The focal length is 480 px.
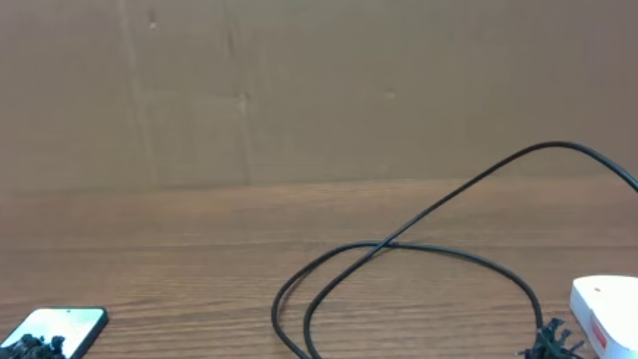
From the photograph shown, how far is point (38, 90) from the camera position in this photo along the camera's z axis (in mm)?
647

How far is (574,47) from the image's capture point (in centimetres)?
55.1

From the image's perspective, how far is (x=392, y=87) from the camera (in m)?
0.59

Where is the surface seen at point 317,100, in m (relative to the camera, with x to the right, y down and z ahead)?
(-0.002, -0.100, 0.608)

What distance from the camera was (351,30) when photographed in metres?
0.57

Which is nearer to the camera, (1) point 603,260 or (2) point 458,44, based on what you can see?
(1) point 603,260

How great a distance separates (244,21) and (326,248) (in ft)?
0.97

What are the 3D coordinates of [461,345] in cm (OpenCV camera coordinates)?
(10.5, 12.2, 35.3)

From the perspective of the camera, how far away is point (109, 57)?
24.32 inches

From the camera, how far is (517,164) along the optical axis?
61.3 centimetres

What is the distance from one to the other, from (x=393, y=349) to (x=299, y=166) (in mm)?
336

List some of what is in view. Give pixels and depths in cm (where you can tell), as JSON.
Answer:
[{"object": "socket", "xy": [631, 312], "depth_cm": 28.8}, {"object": "phone", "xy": [63, 327]}]

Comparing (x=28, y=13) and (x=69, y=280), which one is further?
(x=28, y=13)

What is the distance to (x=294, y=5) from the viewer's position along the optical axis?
56.8 cm

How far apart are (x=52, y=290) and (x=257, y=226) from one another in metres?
0.22

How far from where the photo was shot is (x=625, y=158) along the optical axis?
1.951ft

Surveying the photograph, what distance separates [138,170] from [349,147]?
30.5cm

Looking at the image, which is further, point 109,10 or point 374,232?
point 109,10
